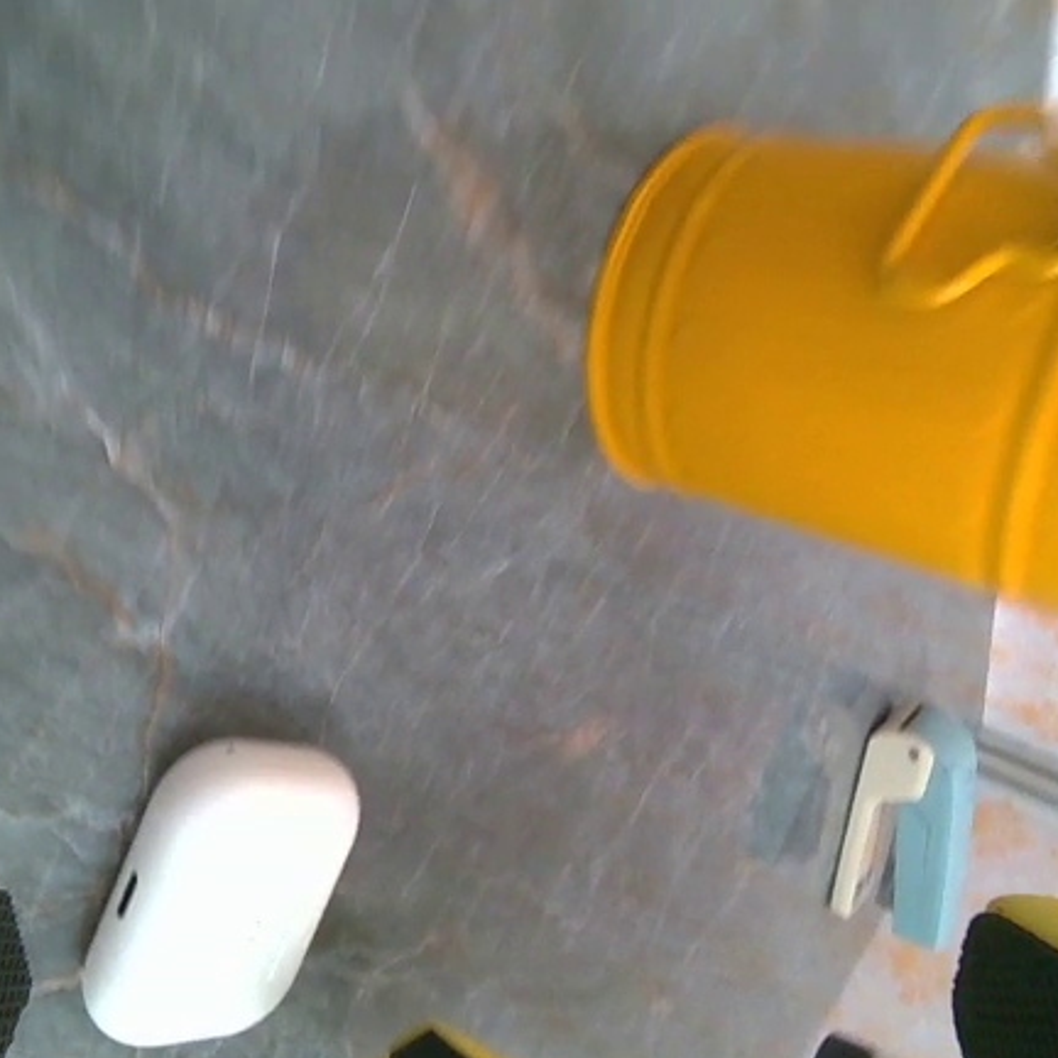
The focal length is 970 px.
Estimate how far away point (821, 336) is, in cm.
18.7
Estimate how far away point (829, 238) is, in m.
0.188
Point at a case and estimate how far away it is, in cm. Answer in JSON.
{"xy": [224, 887], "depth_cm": 16.9}
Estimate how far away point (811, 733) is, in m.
0.453
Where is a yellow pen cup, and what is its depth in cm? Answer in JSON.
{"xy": [858, 361], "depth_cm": 18.3}
